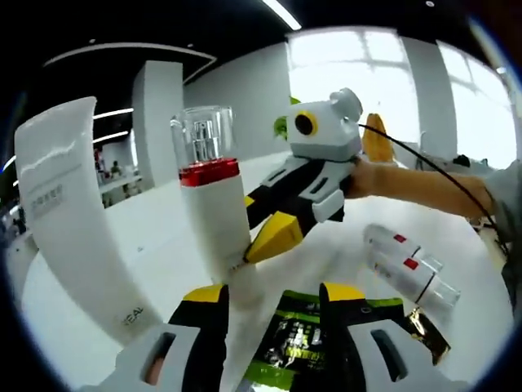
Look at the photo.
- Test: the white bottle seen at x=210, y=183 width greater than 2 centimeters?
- Yes
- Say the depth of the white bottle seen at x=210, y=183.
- Roughly 10.3 centimeters
